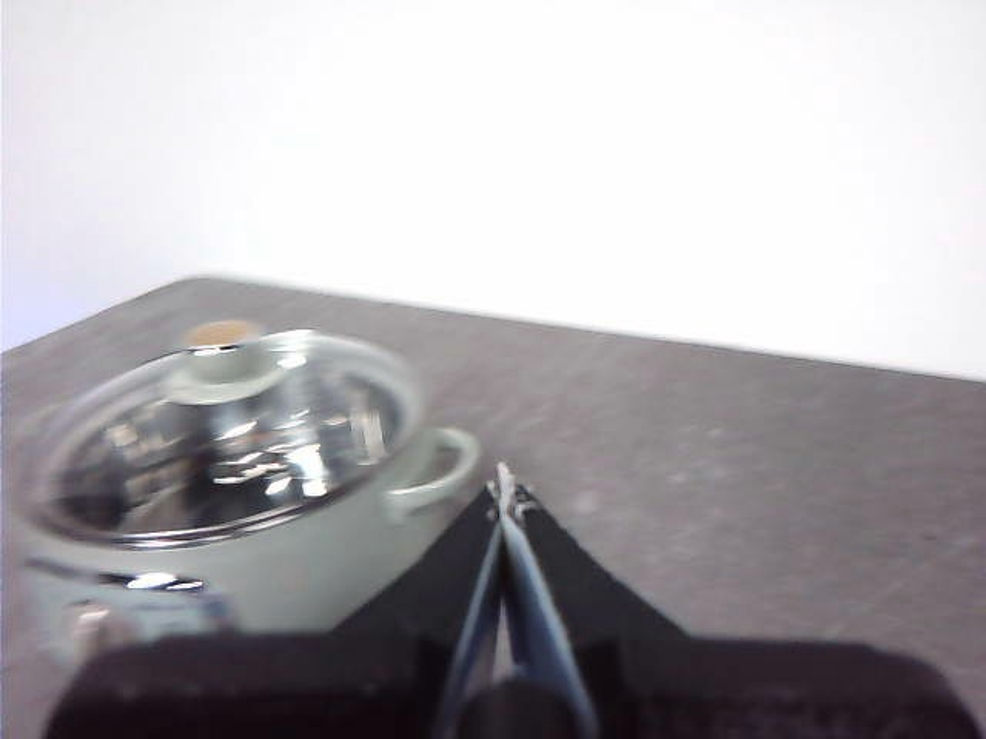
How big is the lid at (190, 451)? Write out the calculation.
Physical size ≈ 22.5 cm
Edges: (45, 524), (387, 353)
Size in pixels = √((387 − 45)² + (524 − 353)²) = 382 px
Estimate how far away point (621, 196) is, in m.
0.78
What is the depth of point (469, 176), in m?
0.85
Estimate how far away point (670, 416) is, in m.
0.68
